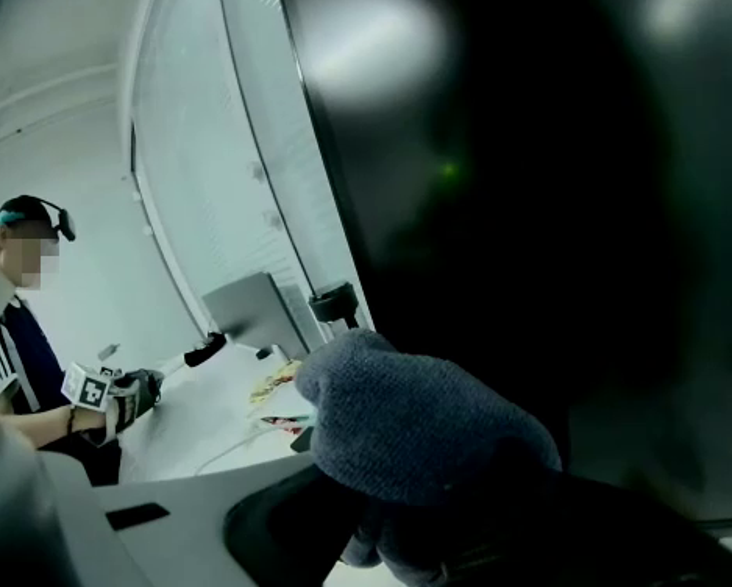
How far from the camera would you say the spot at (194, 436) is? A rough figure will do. 18 inches.
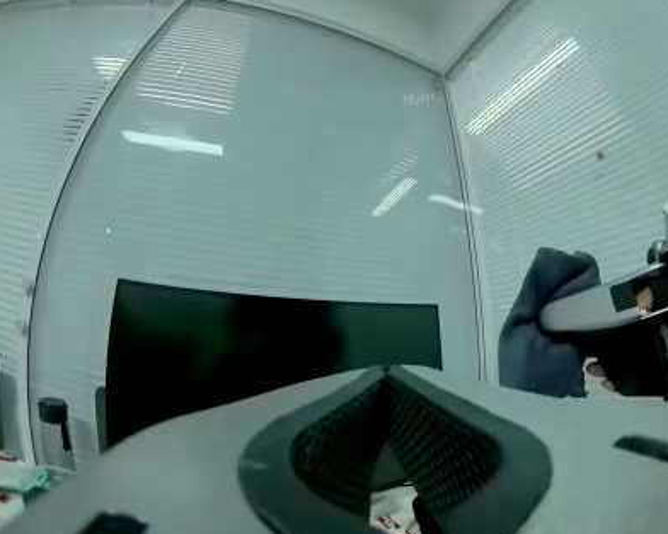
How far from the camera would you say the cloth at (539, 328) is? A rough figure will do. 6 inches.
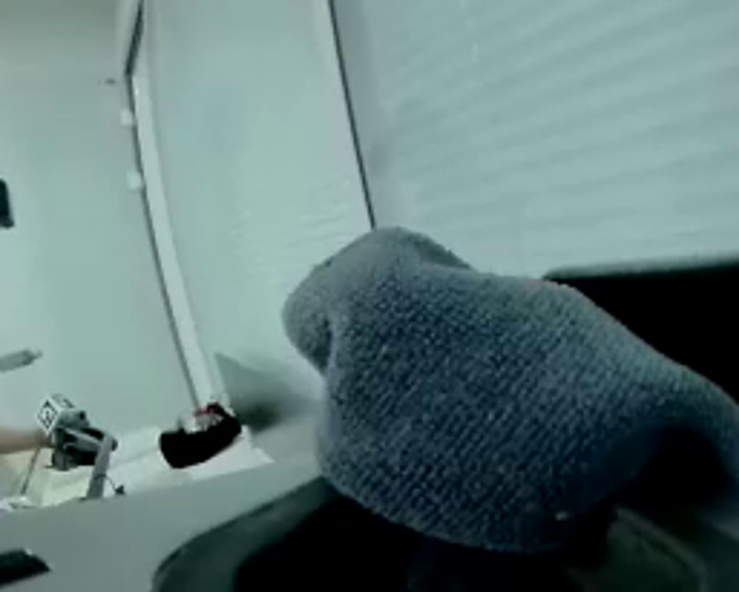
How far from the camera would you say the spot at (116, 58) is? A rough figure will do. 87 inches.
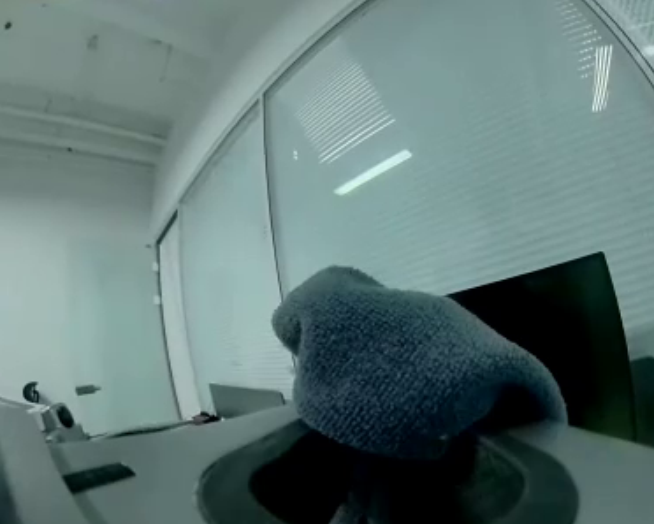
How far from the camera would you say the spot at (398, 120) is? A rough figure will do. 28 inches.
